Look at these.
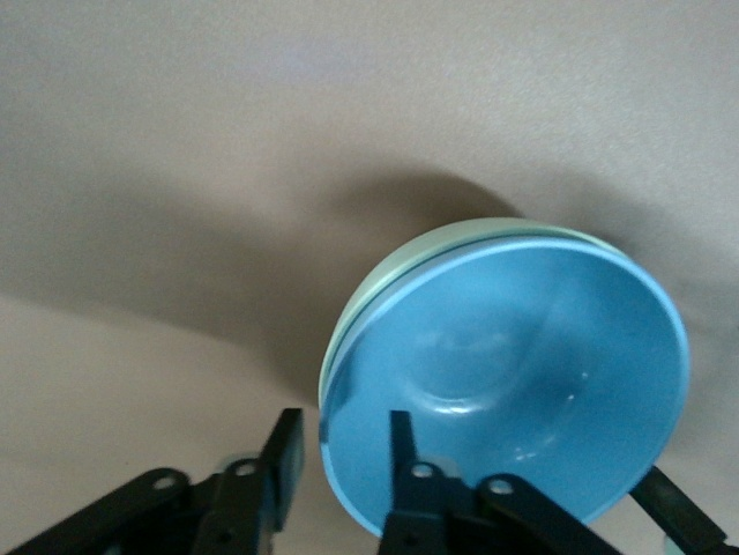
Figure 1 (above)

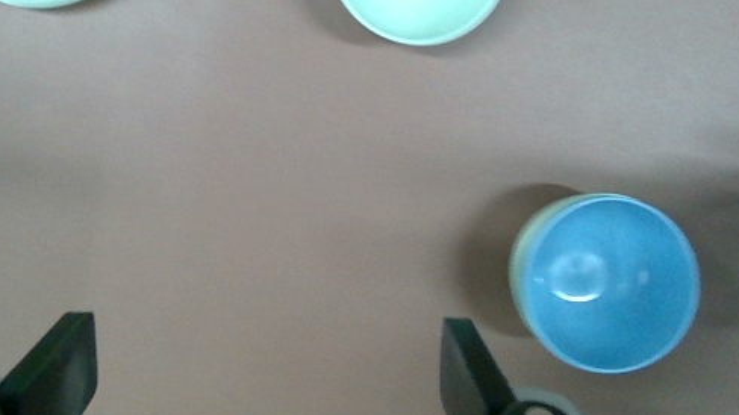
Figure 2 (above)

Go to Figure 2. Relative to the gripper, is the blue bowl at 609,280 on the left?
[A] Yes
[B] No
[B] No
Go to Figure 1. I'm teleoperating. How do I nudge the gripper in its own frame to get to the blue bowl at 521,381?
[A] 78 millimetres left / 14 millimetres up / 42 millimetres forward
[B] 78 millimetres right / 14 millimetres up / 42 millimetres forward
[B] 78 millimetres right / 14 millimetres up / 42 millimetres forward
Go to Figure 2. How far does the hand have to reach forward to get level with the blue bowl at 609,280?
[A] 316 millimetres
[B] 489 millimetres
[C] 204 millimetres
[A] 316 millimetres
